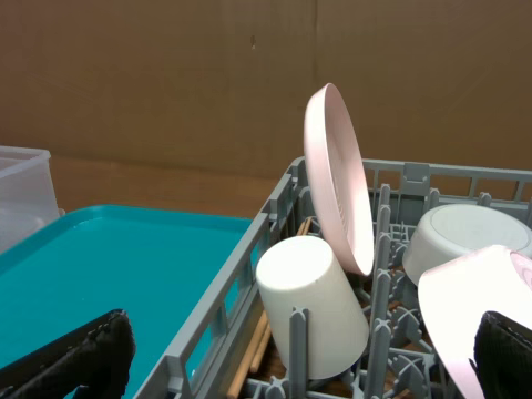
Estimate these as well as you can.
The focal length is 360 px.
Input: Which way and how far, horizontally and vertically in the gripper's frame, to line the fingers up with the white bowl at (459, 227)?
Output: right 13.4 centimeters / down 8.0 centimeters
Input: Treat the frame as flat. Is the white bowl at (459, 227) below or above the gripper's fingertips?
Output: above
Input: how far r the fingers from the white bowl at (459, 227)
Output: 25.4 centimeters
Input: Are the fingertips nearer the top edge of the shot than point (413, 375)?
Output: yes
